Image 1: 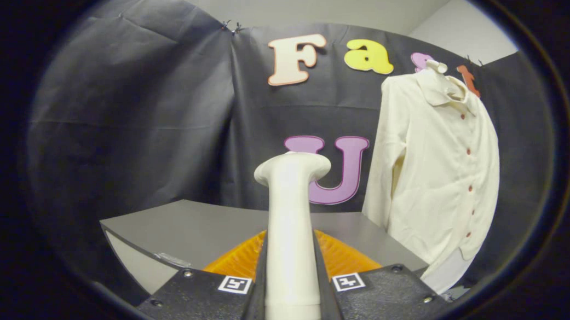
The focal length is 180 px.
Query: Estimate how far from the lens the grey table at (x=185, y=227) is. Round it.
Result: 29 cm.
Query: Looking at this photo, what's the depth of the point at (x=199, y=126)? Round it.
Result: 54 cm.
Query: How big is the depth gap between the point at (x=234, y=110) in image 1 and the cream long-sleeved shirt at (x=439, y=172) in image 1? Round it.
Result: 41 cm.
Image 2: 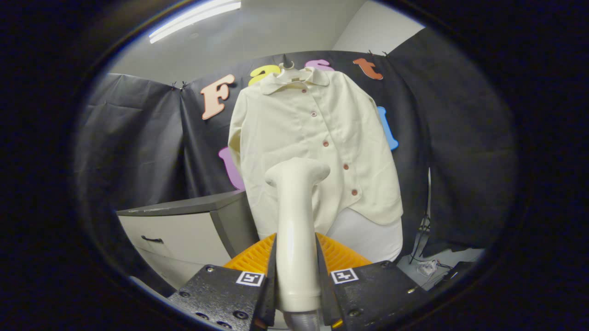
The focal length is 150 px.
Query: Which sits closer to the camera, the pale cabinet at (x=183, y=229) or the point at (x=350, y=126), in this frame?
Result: The pale cabinet at (x=183, y=229).
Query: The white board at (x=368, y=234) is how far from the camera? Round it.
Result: 33 cm.
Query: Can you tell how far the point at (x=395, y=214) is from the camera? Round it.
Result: 33 cm.
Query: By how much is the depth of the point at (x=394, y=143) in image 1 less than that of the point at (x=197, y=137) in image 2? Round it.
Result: 46 cm.
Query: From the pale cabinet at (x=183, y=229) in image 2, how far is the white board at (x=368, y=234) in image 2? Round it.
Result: 42 cm.
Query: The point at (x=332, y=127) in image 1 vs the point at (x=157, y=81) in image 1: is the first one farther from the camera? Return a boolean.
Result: True
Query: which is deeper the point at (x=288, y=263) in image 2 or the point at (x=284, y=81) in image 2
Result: The point at (x=284, y=81) in image 2.
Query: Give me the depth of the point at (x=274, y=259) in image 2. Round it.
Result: 9 cm.
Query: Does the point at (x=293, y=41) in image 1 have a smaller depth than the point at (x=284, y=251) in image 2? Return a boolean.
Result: False
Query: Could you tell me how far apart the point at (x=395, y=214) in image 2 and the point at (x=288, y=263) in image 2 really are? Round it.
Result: 36 cm.
